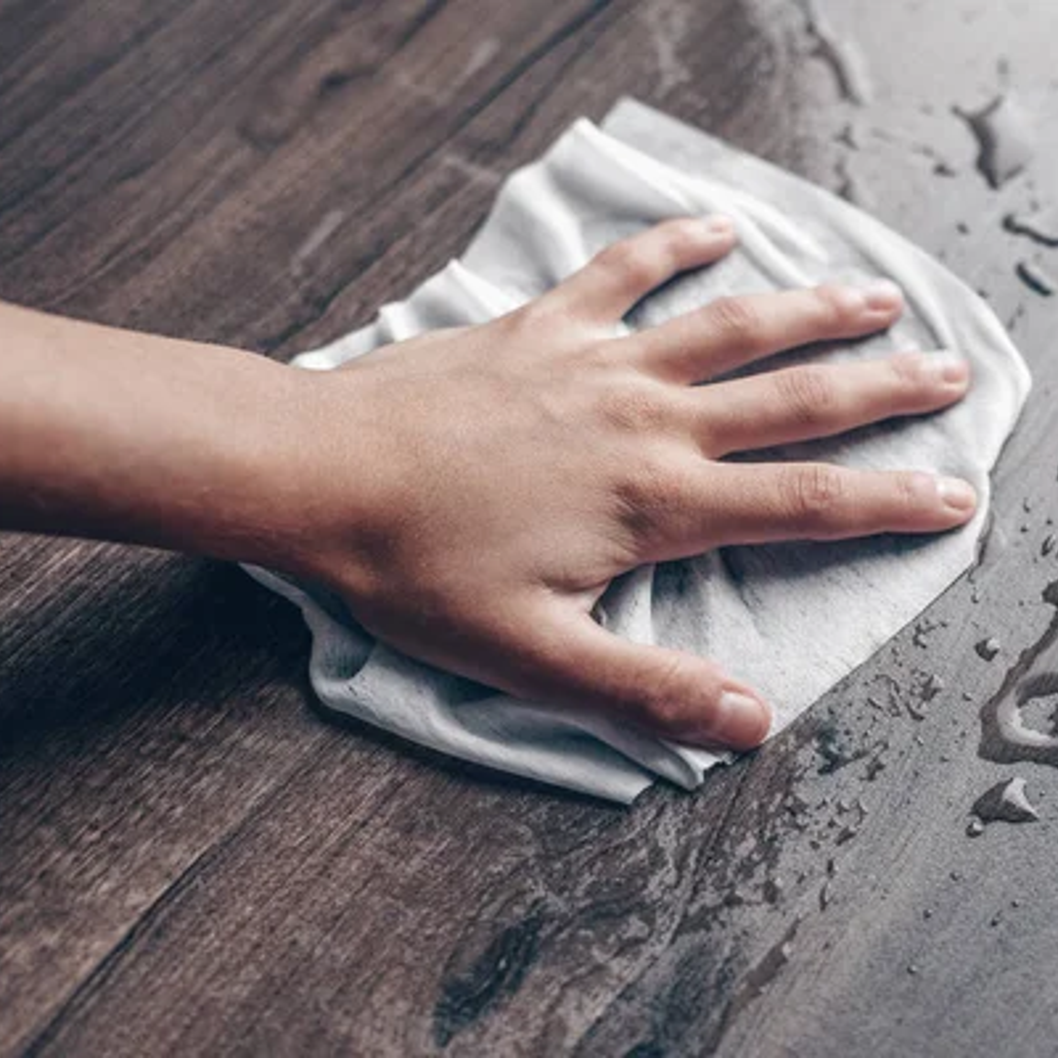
depth at the white cloth located at x=718, y=588: 43 cm
the white cloth located at x=718, y=588 breadth: 16 cm
